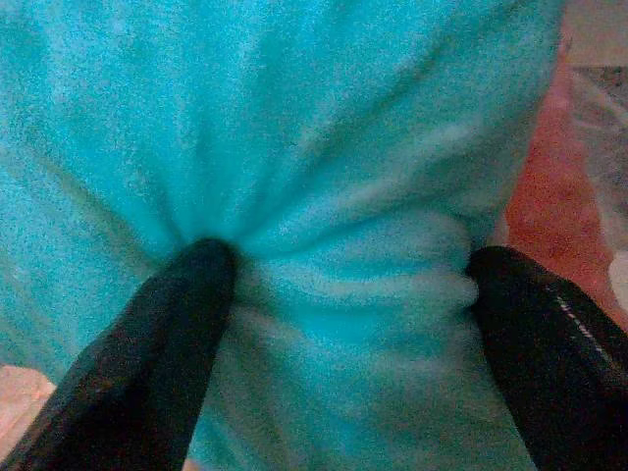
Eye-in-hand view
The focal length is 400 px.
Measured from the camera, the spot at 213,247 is 9.2 centimetres away.
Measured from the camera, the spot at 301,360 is 9.0 centimetres away.
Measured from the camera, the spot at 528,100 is 7.3 centimetres away.
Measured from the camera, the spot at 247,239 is 9.3 centimetres away.
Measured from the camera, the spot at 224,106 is 7.7 centimetres away.
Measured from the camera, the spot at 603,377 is 6.0 centimetres away.
